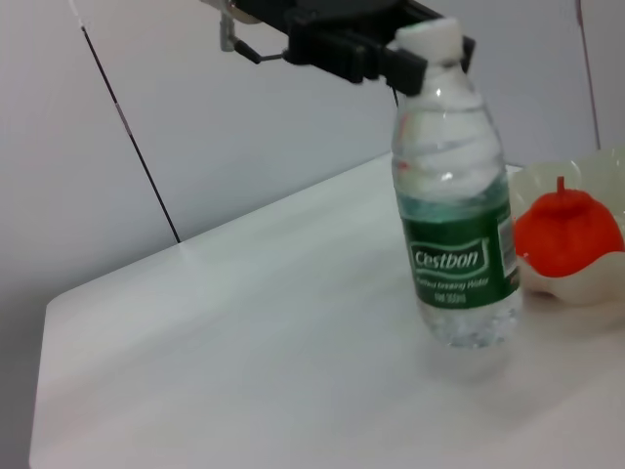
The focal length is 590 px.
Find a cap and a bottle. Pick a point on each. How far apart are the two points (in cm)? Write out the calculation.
Cap: at (435, 39), depth: about 32.4 cm
Bottle: at (450, 178), depth: about 33.7 cm
Difference in the image plane: about 7.5 cm
Depth difference = 33.7 - 32.4 = 1.3 cm
Total distance = sqrt(difference in the image plane^2 + depth difference^2) = sqrt(7.5^2 + 1.3^2) = 7.6 cm
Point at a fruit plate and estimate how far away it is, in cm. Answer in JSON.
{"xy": [598, 175], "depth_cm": 56.0}
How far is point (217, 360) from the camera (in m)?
0.549
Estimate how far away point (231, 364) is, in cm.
53.2
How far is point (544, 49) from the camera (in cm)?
63.1
